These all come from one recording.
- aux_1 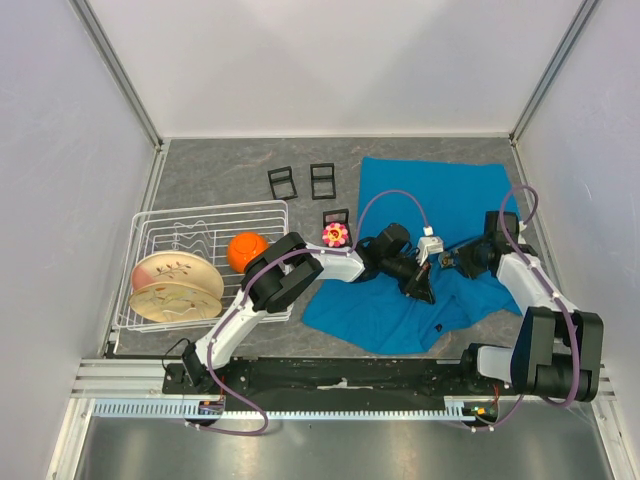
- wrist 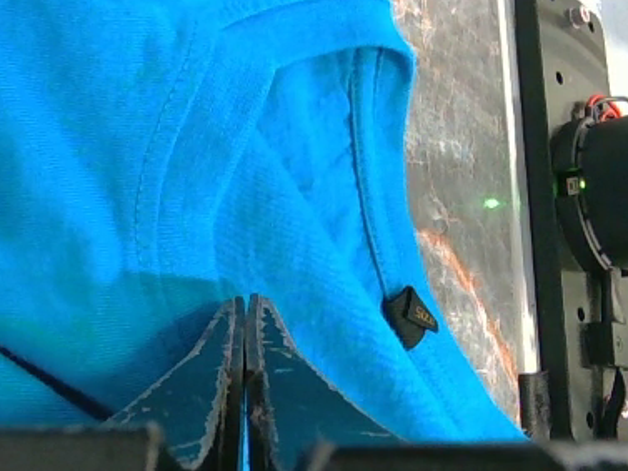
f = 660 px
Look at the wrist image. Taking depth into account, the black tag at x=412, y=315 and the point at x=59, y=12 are 0.119 metres apart.
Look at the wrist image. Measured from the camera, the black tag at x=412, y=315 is 0.186 metres away.
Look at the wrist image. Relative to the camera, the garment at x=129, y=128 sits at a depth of 0.136 metres.
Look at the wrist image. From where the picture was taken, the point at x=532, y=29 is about 0.284 metres away.
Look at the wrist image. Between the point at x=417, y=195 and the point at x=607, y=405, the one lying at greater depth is the point at x=607, y=405.
